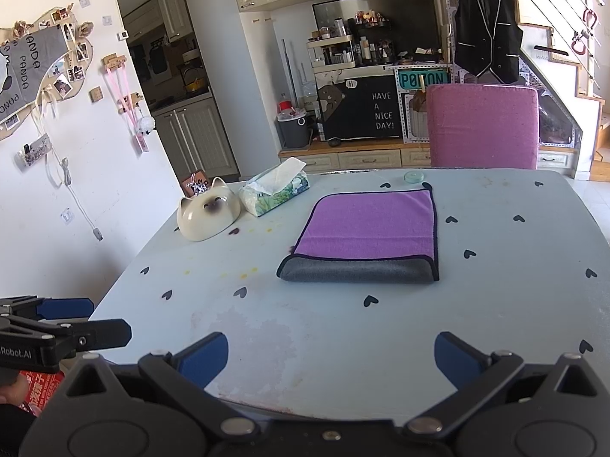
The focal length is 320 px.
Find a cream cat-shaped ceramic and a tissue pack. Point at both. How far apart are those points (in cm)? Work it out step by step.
Cream cat-shaped ceramic: pixel (206, 214), depth ≈ 74.4 cm
Tissue pack: pixel (280, 183), depth ≈ 80.6 cm
Difference in the image plane ≈ 19.6 cm
Depth difference = 80.6 − 74.4 = 6.2 cm
Total distance = √(difference in the image plane² + depth difference²) = √(19.6² + 6.2²) = 20.6 cm
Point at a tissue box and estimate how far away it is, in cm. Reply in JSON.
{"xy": [259, 203], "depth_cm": 78.1}
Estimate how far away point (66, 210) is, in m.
0.894
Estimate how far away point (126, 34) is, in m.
0.989
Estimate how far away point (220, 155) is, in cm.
264.5
